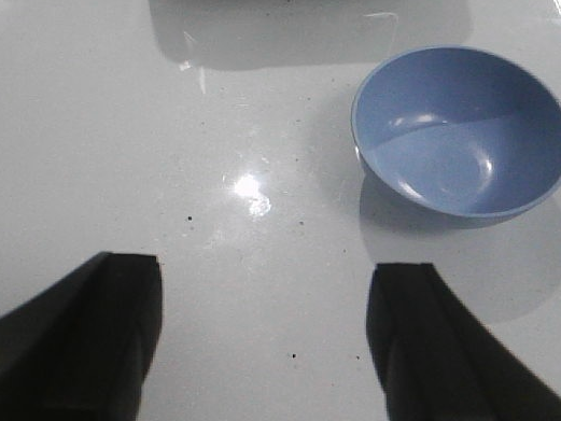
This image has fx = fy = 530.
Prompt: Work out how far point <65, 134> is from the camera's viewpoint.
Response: 0.406 m

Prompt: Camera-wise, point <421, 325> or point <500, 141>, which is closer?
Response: point <421, 325>

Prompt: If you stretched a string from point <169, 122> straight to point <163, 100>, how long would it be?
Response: 0.023 m

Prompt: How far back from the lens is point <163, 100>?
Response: 0.419 m

